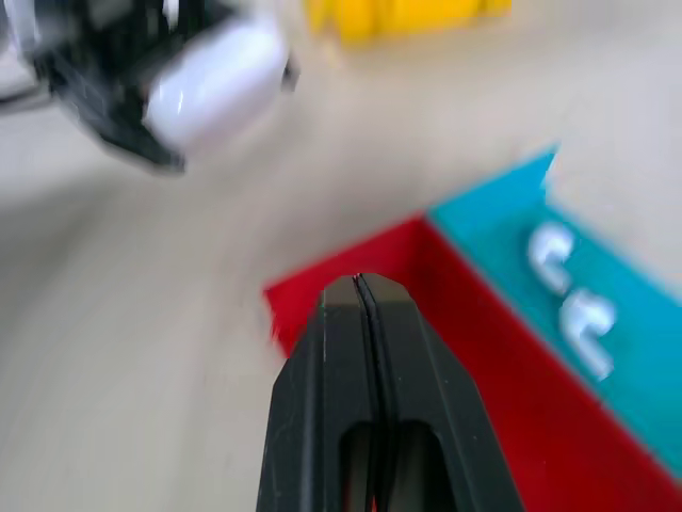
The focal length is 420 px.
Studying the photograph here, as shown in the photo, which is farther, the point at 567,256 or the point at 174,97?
the point at 567,256

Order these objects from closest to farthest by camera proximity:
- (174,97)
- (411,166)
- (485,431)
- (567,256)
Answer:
(485,431) < (174,97) < (567,256) < (411,166)

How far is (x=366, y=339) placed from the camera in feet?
0.227

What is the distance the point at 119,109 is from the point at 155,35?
45 mm

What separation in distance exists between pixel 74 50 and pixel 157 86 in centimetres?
5.2

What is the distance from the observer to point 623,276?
0.595ft

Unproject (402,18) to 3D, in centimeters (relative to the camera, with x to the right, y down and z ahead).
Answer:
(5.6, -19.5, 34.3)

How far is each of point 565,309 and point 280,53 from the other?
0.488 ft

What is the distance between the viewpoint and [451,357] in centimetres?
6.6

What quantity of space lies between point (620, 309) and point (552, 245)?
0.122 feet

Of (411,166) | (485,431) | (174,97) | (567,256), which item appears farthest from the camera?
(411,166)

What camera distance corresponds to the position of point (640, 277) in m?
0.180

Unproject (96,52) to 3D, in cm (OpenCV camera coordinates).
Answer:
(-9.5, -8.1, 16.7)

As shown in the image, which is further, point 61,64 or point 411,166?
point 411,166

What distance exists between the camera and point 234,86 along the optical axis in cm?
14.2

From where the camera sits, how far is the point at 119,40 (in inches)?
6.78

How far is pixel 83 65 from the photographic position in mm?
159

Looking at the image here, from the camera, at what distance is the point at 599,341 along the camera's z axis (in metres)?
0.166

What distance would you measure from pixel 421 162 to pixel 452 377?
21.9 cm

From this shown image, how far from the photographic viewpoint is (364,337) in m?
0.069

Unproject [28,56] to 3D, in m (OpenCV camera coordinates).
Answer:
(-0.120, -0.078, 0.164)

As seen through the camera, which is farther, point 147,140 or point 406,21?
point 406,21

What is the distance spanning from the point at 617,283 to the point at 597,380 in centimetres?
5.0
